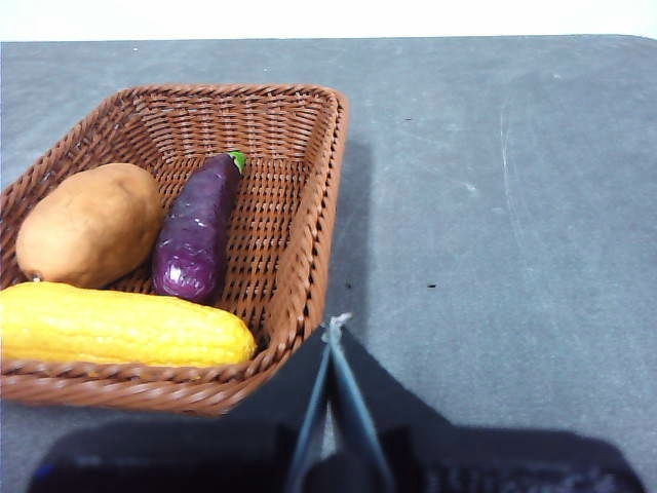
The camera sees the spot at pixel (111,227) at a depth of 25 cm.
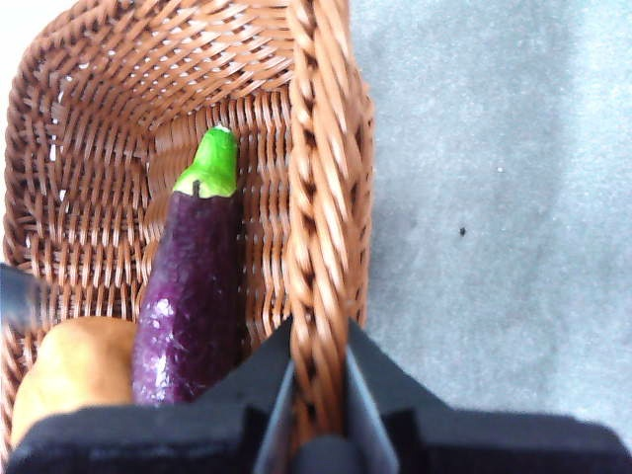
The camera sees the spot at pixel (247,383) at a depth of 9 cm.
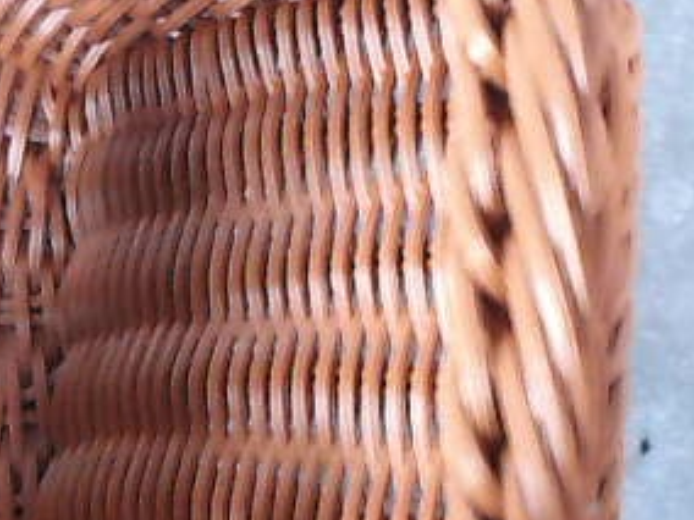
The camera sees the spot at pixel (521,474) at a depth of 10 cm.
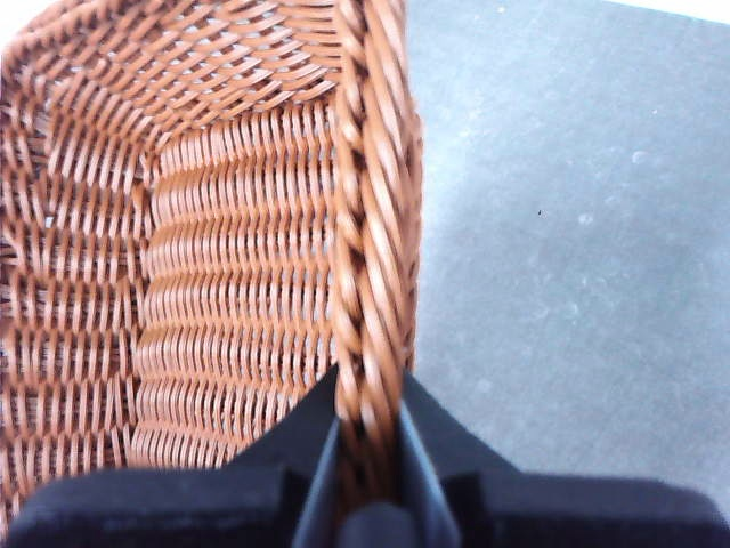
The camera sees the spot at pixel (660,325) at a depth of 42 cm.
